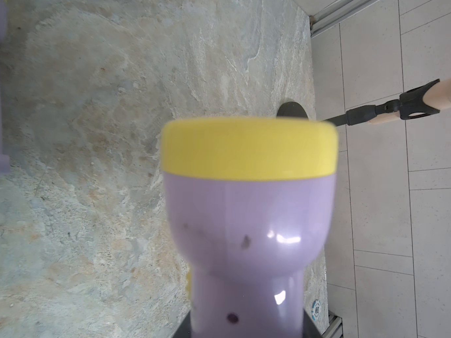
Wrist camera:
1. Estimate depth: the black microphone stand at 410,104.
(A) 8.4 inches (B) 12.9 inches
(B) 12.9 inches
